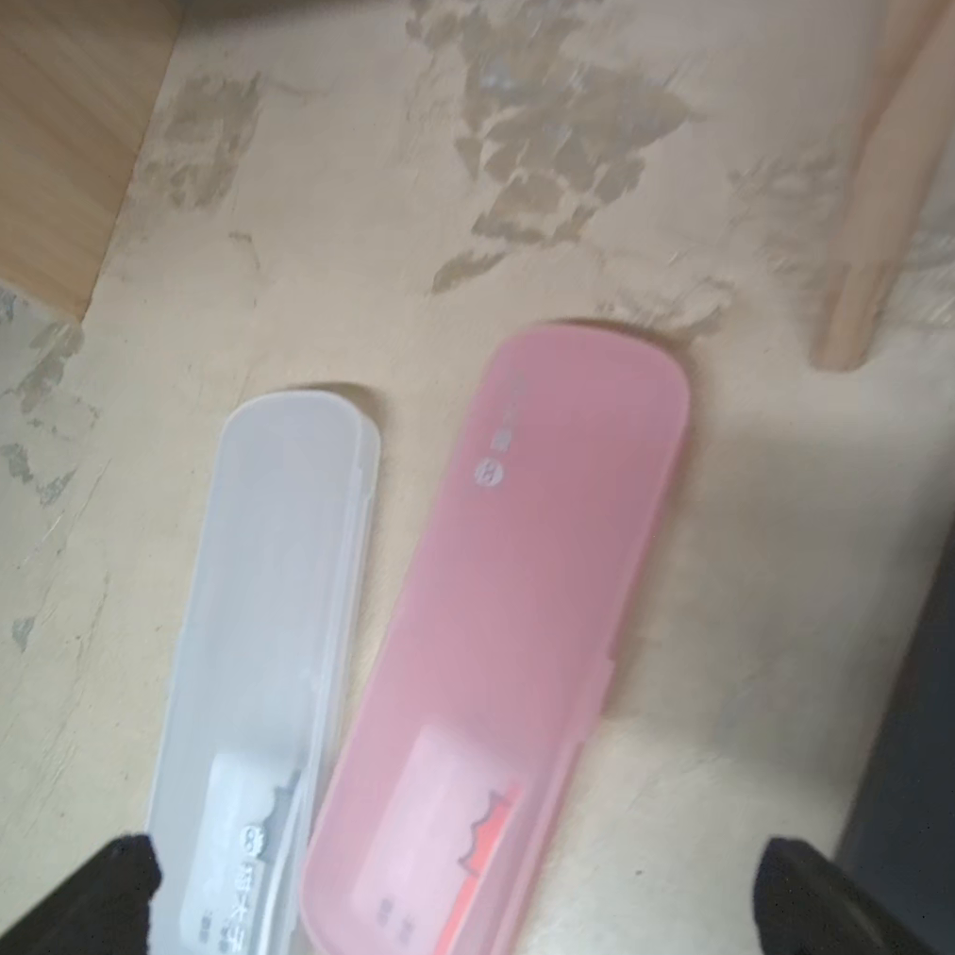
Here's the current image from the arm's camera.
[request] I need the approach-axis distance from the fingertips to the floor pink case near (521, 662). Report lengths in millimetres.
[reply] 116
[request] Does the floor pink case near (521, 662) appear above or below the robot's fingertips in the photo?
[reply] above
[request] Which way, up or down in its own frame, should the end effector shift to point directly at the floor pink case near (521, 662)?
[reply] down
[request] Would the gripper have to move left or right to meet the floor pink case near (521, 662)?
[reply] right
